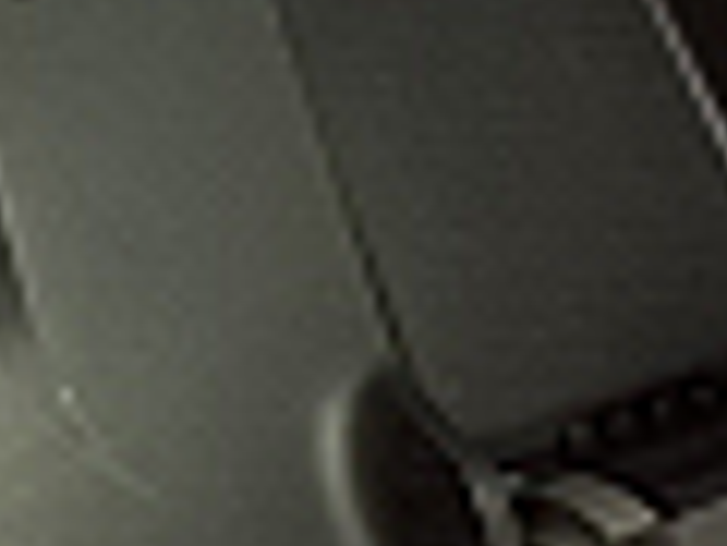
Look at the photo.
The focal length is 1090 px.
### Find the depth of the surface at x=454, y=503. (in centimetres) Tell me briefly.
About 35.2 cm from the camera.

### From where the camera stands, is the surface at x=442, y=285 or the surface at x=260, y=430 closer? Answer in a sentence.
It looks like the surface at x=260, y=430 is nearer.

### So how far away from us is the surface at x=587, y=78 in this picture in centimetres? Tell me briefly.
49.5 cm.

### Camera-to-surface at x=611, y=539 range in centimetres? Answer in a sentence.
It's about 32.6 cm away.

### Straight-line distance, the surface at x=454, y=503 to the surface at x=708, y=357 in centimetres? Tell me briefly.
Around 16.1 cm.

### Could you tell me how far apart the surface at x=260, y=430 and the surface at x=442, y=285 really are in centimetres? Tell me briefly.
About 10.6 cm.

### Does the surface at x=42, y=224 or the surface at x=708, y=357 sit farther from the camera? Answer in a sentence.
It would be the surface at x=708, y=357.

